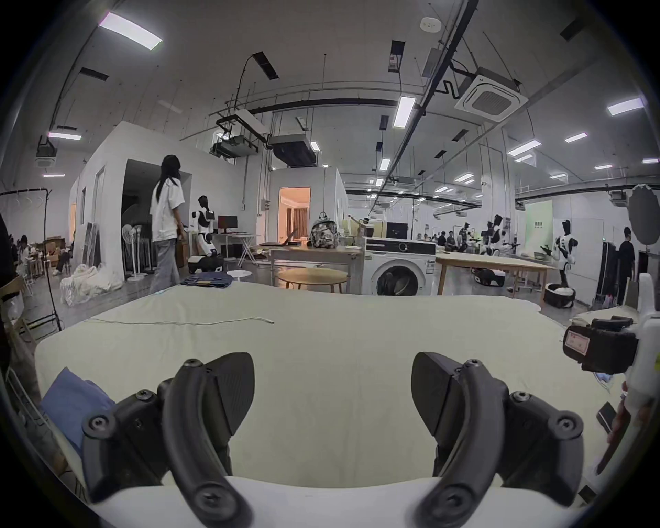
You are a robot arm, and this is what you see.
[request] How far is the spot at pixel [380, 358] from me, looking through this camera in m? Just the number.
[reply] 0.47
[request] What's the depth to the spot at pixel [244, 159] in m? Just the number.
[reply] 5.62
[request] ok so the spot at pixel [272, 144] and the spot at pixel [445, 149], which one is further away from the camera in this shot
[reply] spot at pixel [445, 149]
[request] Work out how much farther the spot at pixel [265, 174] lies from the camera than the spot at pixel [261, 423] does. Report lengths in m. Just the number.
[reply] 5.78
